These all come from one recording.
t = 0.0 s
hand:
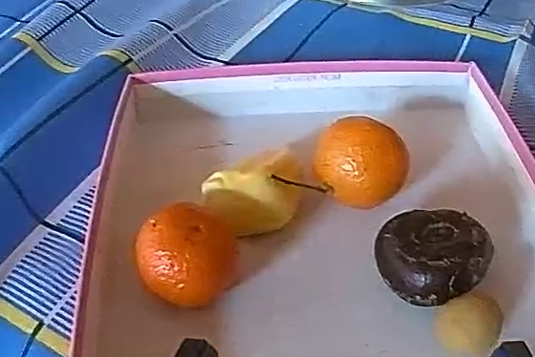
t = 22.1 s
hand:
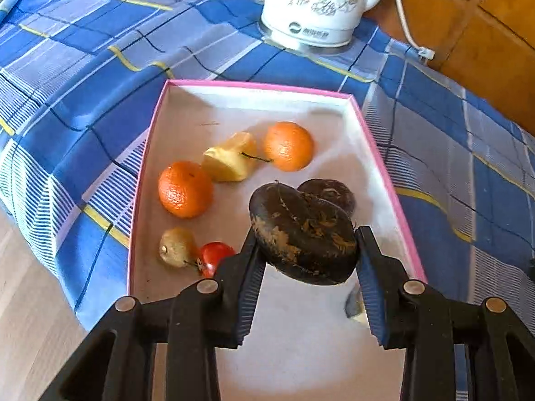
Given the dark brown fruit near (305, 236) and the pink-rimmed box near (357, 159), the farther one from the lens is the pink-rimmed box.
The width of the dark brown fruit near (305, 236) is four centimetres.
